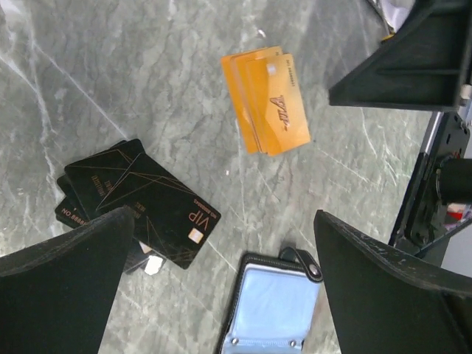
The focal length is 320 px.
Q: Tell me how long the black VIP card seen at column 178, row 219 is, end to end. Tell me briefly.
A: close to 8.3 cm
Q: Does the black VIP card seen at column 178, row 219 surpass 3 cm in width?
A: yes
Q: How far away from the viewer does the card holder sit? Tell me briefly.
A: It's about 29.5 cm away.
